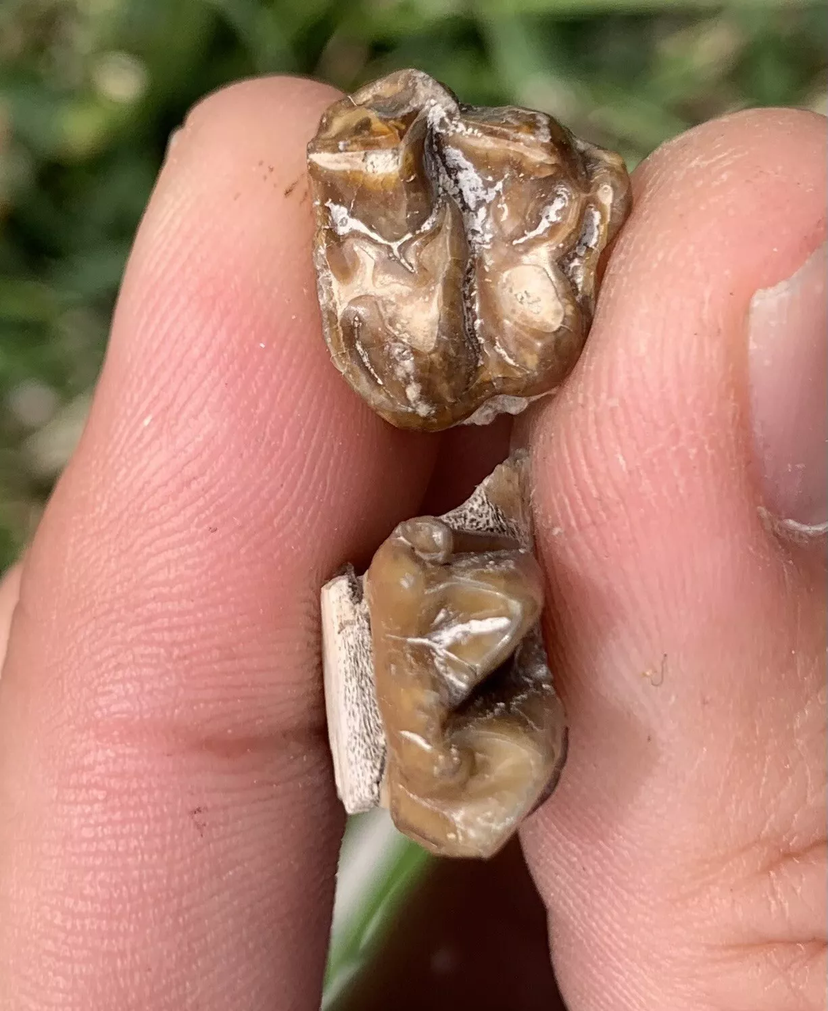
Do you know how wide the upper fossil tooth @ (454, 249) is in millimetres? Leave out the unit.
14
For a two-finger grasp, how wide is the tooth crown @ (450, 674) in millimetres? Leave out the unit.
10
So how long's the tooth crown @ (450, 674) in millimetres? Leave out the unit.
17
